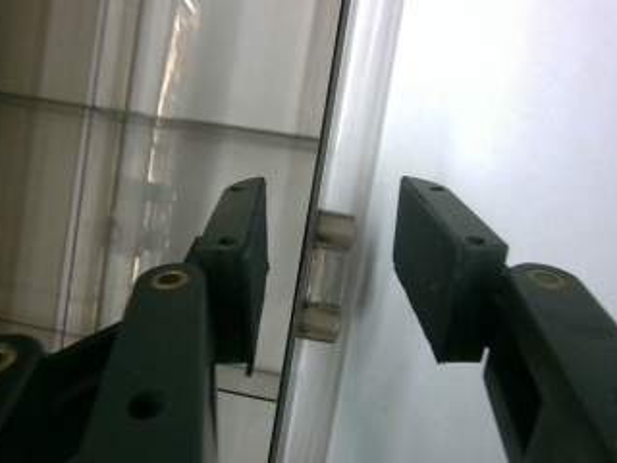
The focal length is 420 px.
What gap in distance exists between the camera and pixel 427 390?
0.423 feet

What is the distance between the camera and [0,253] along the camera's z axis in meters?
0.141

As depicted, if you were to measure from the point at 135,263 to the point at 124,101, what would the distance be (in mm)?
54

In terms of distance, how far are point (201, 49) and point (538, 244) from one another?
0.120 m

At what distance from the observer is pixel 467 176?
126mm

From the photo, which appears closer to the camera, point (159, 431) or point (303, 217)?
point (159, 431)

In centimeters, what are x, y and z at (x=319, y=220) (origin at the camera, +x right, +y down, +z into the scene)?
(0.3, -0.3, 10.5)

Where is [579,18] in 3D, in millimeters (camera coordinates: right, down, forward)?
(78, -61, 120)

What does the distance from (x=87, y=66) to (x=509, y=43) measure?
132 mm

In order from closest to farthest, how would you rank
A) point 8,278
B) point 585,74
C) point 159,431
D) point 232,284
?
point 159,431, point 232,284, point 585,74, point 8,278

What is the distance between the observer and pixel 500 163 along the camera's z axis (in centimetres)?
12.4

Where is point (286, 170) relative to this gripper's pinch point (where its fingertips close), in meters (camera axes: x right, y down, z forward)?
(-0.010, -0.015, 0.024)

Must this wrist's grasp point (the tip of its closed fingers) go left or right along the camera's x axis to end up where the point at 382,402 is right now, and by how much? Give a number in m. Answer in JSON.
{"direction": "right", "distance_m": 0.020}

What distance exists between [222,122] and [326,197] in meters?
0.041

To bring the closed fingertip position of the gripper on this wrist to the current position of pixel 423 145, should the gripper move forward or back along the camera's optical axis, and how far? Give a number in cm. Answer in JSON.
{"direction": "forward", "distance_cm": 1.9}

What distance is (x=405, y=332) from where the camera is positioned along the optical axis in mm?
129

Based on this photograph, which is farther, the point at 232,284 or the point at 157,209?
the point at 157,209

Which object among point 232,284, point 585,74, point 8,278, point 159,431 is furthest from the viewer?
point 8,278

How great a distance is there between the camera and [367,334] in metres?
0.131

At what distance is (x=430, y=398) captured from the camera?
0.423ft

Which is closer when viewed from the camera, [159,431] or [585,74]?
[159,431]

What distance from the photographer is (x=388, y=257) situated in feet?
0.424

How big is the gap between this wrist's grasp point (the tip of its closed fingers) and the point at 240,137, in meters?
0.044

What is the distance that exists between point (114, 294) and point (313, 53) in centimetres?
10.2

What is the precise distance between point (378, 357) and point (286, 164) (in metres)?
0.067

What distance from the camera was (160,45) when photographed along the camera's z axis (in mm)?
135

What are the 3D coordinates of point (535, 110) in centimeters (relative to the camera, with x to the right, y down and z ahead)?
(6.6, -3.5, 12.3)
